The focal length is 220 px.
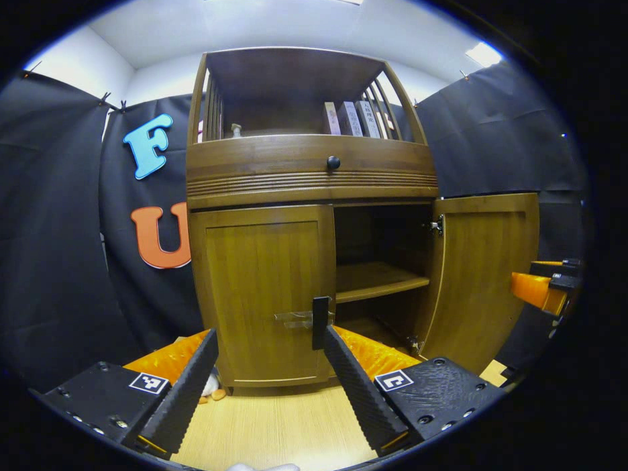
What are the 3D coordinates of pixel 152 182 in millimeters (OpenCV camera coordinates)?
(-638, -253, 662)

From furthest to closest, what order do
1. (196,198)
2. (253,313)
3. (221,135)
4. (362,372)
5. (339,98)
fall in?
(339,98) → (221,135) → (253,313) → (196,198) → (362,372)

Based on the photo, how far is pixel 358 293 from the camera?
0.419m

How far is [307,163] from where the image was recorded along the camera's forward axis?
365mm

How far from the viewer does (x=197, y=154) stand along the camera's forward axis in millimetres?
320

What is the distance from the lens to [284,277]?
373mm

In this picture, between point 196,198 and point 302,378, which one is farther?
point 302,378

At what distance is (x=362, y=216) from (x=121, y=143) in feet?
3.622

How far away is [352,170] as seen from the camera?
0.382 meters

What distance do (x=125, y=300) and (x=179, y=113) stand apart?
3.300 ft

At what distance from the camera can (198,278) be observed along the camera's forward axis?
0.335 metres

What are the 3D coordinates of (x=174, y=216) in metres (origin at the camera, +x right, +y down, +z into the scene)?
(-0.533, -0.087, 0.700)

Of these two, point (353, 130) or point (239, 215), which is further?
point (353, 130)

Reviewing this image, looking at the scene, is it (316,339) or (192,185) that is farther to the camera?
(316,339)

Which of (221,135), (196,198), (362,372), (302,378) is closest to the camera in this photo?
(362,372)

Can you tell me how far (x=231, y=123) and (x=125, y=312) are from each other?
3.402 ft

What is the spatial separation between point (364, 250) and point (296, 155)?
506 mm

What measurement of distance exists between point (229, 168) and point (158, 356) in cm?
34.0

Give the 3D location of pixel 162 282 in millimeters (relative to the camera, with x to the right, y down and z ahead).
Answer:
(-601, 219, 690)

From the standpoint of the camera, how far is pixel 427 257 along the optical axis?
0.470 m

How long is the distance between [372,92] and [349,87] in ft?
0.287

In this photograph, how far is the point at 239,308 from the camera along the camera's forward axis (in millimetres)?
360

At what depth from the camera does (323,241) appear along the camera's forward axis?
383mm
